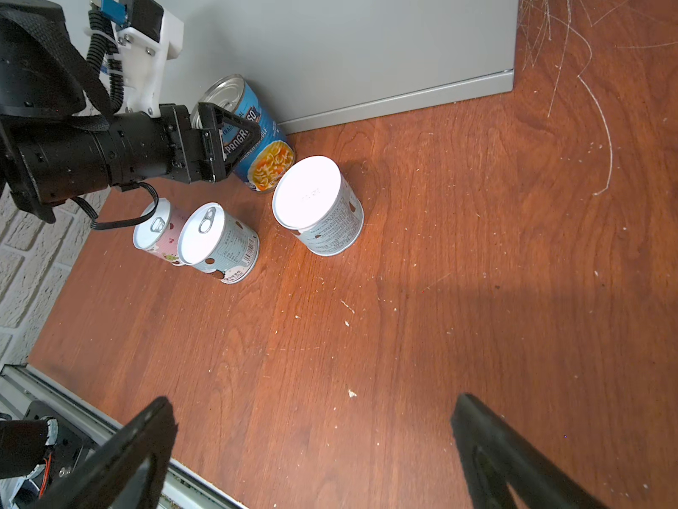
Seen from the camera, the point at (x=214, y=241) lies at a depth of 30.1 cm.
In camera coordinates, the blue Progresso soup can near (x=270, y=162) has a depth of 35.1 cm.
The point at (x=295, y=384) is at a depth of 27.0 cm.
The z-distance from the camera to the point at (x=262, y=158) is 34.1 cm.
